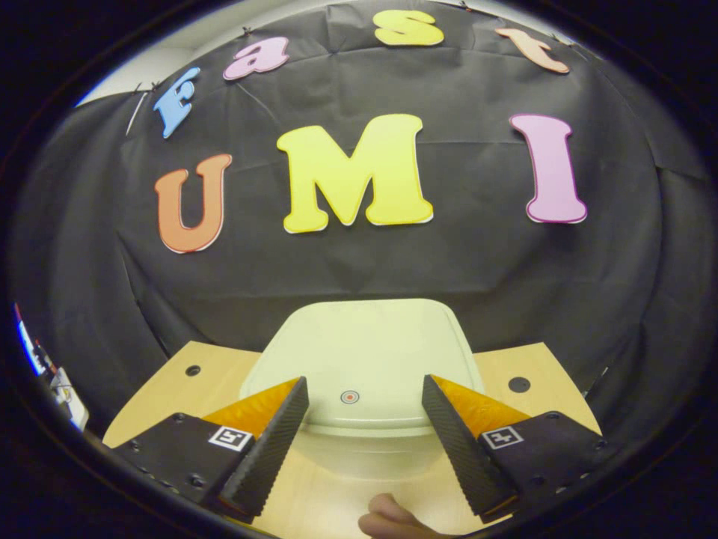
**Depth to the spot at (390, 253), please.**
Around 518mm.

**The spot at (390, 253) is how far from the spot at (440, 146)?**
Around 294mm.

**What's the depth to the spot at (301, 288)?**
Around 572mm.

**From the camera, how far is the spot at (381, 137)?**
Around 445mm.

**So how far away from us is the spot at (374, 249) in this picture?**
Around 523mm.

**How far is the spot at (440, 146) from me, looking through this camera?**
Around 423mm.

